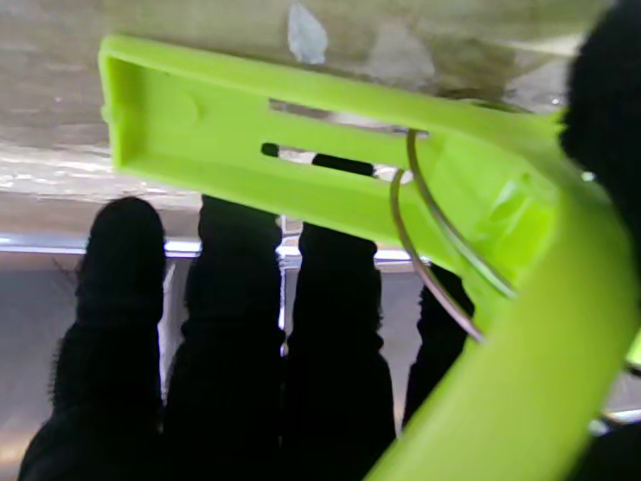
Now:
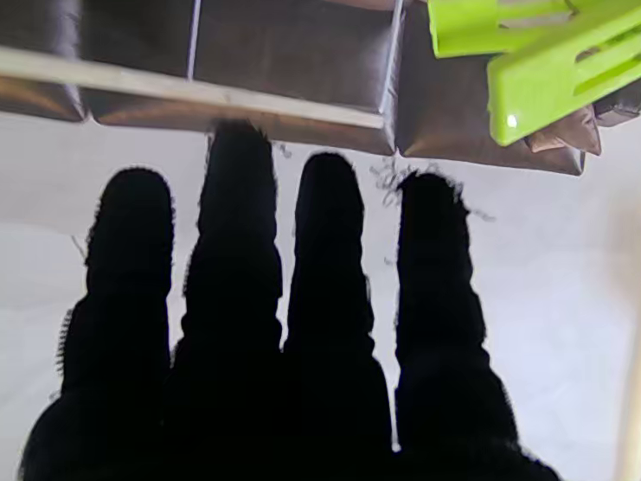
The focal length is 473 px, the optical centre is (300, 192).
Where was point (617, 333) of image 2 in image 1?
out of view
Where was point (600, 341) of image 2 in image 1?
out of view
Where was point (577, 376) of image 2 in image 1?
out of view
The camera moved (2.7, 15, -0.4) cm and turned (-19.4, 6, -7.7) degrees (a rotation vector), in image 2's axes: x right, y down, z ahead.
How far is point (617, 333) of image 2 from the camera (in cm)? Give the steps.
In image 1: out of view, so can't triangulate
Estimated depth ≈ 86.8 cm
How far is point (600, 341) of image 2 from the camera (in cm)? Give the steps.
In image 1: out of view, so can't triangulate
Estimated depth ≈ 85.2 cm
